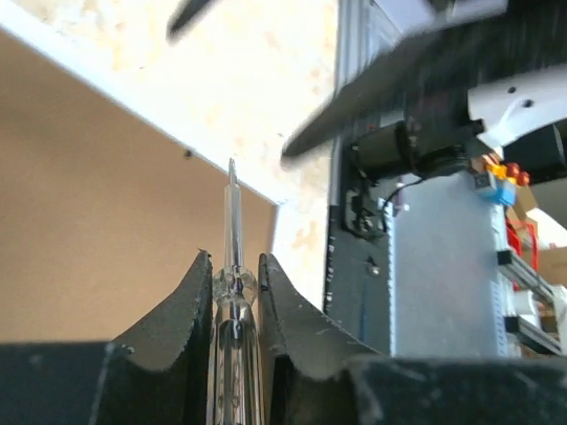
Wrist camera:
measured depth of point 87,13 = 0.314 m.
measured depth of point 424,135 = 0.477 m.
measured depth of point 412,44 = 0.168 m.
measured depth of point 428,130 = 0.475 m.
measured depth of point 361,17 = 0.678 m.
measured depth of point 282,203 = 0.441 m.
